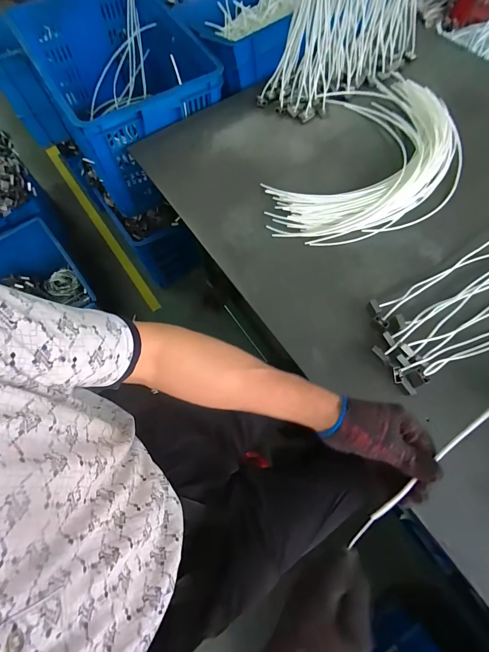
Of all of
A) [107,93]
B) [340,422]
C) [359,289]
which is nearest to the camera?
[340,422]

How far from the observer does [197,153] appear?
35.64 inches

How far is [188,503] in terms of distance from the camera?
438 mm

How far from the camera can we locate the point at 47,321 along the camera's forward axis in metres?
0.26

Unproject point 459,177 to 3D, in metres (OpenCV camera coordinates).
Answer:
(0.542, -0.375, 0.801)

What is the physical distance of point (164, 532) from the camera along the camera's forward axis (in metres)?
0.37

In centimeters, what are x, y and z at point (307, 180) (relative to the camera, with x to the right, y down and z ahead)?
(16.5, -37.9, 83.2)

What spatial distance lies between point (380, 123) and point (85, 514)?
1.04 m

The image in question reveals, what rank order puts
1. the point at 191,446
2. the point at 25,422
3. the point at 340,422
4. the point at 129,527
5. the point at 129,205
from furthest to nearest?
the point at 129,205 > the point at 191,446 > the point at 340,422 > the point at 129,527 > the point at 25,422

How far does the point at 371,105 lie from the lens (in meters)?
0.89

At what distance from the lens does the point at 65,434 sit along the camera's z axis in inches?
10.61

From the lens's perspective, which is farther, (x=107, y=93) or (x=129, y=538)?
(x=107, y=93)

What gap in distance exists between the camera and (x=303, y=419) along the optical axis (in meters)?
0.39

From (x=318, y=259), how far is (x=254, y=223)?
0.17 metres

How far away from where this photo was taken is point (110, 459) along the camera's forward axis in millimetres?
305

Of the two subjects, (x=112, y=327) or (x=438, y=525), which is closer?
(x=112, y=327)

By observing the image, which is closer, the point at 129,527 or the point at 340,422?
the point at 129,527

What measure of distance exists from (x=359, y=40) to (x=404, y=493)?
121.5 centimetres

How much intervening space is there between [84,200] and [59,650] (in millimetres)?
1974

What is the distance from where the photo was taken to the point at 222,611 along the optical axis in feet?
1.37

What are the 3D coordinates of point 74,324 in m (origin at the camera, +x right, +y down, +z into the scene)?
(-0.152, -0.001, 0.284)

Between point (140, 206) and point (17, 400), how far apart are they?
1.07 meters

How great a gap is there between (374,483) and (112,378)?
1.168 ft
